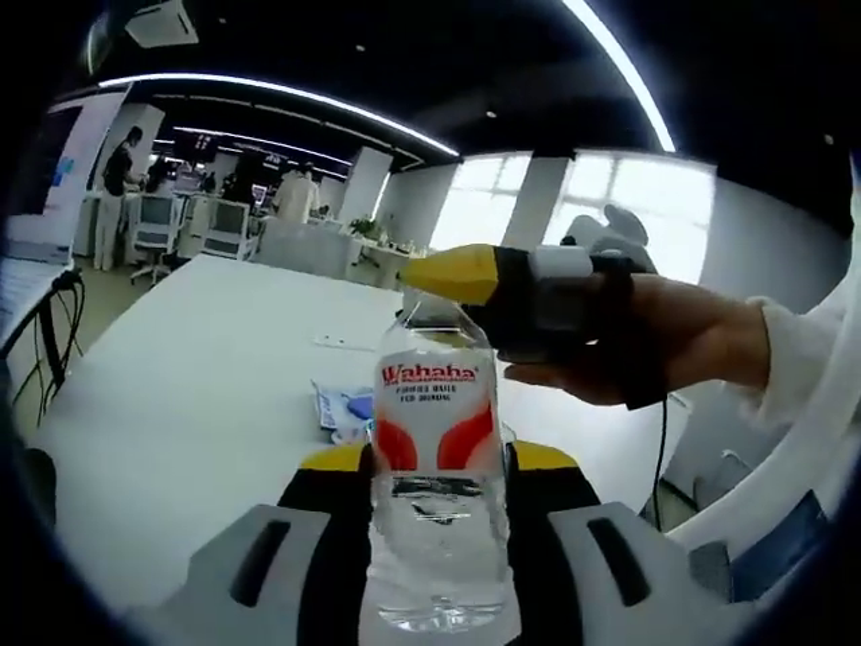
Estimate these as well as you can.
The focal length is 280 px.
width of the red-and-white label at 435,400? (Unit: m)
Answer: 0.045 m
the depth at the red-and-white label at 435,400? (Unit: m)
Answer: 0.098 m
